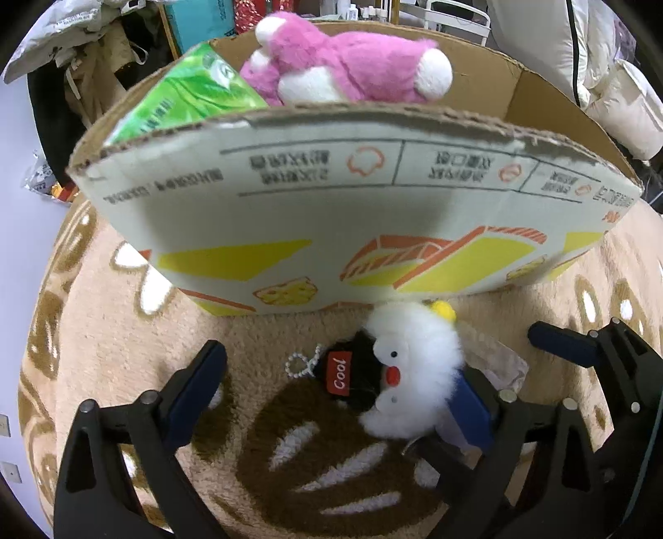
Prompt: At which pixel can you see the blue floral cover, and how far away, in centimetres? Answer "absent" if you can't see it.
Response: absent

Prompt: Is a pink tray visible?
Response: no

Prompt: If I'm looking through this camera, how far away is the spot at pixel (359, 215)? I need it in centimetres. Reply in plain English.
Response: Close to 6.4 centimeters.

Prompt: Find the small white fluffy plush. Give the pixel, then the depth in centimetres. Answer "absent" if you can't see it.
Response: (414, 373), 8.6 centimeters

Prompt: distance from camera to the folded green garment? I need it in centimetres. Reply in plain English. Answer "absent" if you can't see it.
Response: absent

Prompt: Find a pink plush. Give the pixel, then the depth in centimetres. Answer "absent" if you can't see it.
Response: (352, 70), 7.3 centimeters

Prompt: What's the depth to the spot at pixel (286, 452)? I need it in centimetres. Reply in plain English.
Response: Maybe 10.5 centimeters.

